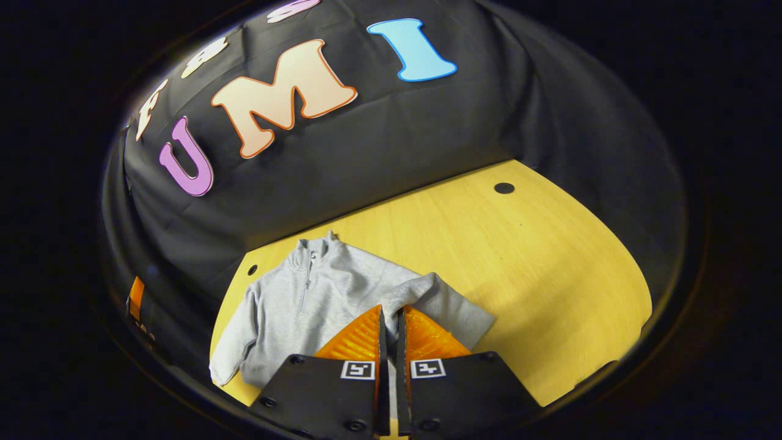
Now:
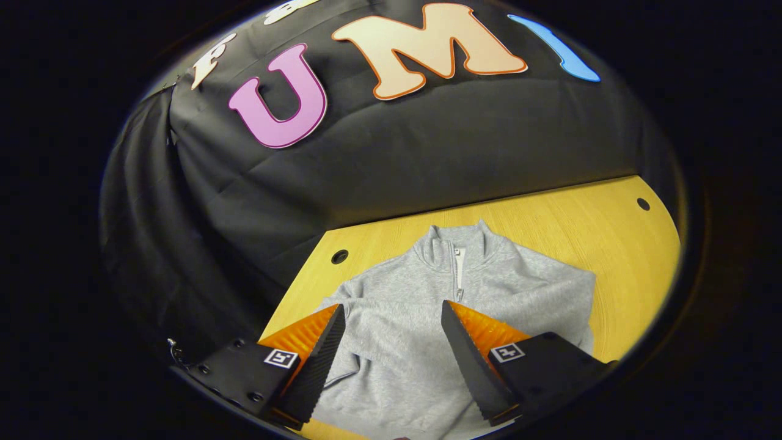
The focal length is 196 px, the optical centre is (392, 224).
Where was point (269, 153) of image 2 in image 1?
[192, 199]
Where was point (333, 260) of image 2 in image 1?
[249, 273]
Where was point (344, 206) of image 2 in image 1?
[249, 232]
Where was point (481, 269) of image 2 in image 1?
[320, 266]
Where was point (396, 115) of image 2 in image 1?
[264, 163]
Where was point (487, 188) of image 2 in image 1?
[338, 205]
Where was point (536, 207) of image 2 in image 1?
[376, 213]
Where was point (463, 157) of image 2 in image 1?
[314, 185]
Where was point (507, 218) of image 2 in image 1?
[352, 226]
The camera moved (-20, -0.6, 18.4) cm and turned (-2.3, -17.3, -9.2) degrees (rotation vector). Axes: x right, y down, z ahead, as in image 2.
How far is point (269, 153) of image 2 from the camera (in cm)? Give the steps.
Same point in image 1: (192, 199)
Lens distortion: too large to triangulate
Depth: about 41.9 cm
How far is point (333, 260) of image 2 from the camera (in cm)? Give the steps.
Same point in image 1: (249, 273)
Lens distortion: too large to triangulate
Depth: about 52.9 cm
